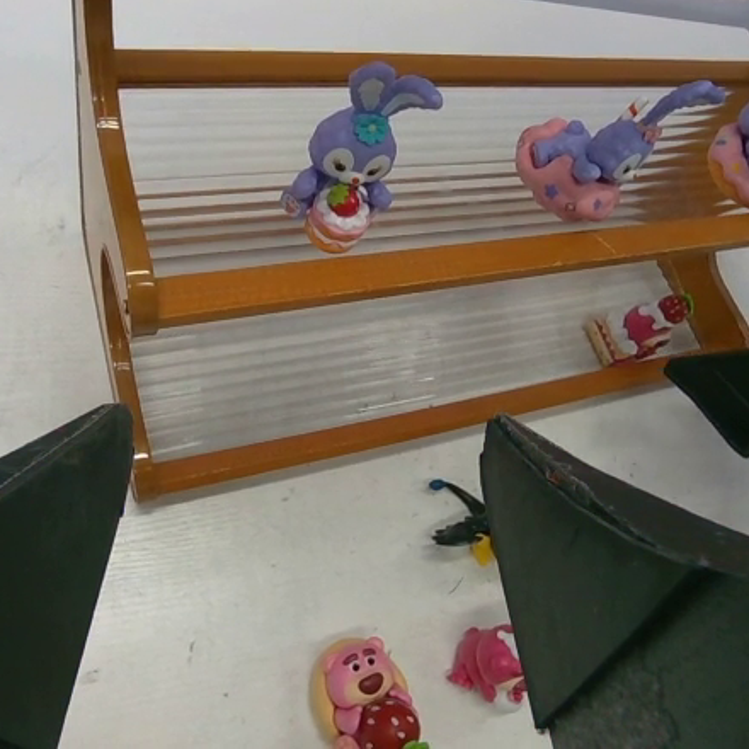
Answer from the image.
**How far in front of the tool tip does the pink toy at 487,668 sit along the approach axis, ignoring sideways offset? A rough figure will do. Reply in plain English.**
Around 15 millimeters to go.

**In this wrist-cam shot, is the pink toy at 487,668 right of the fingers?**
yes

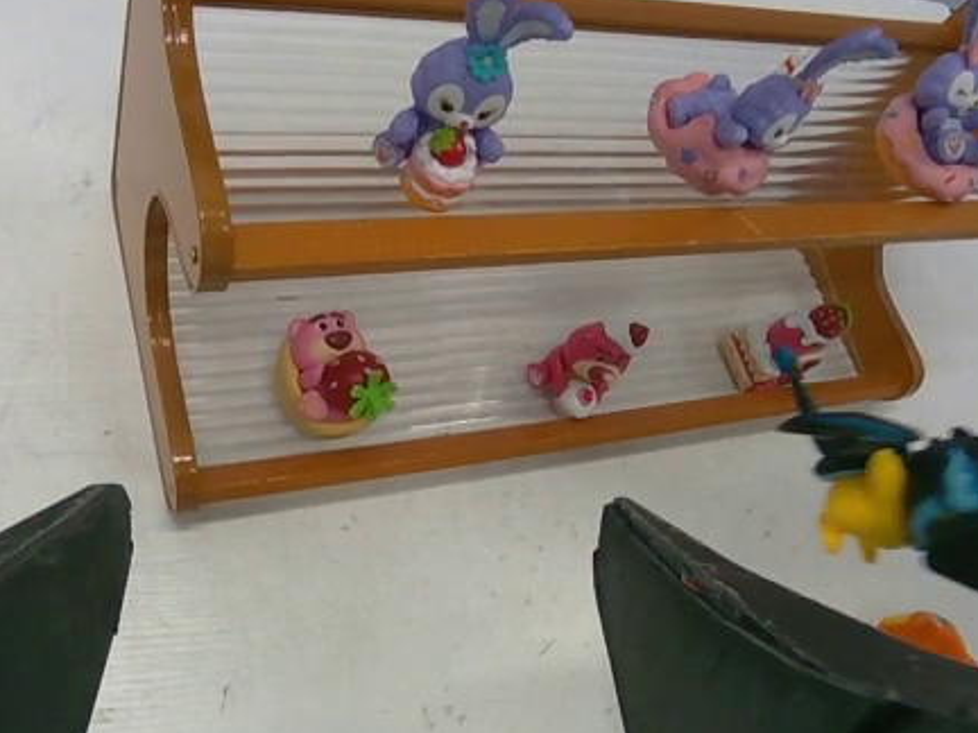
**How far in front of the tool tip does the pink toy at 578,372 sit along the approach axis, ignoring sideways offset? A rough figure will do. Reply in plain English.**
Around 241 millimeters to go.

**In this wrist-cam shot, is the pink toy at 578,372 right of the fingers?**
yes

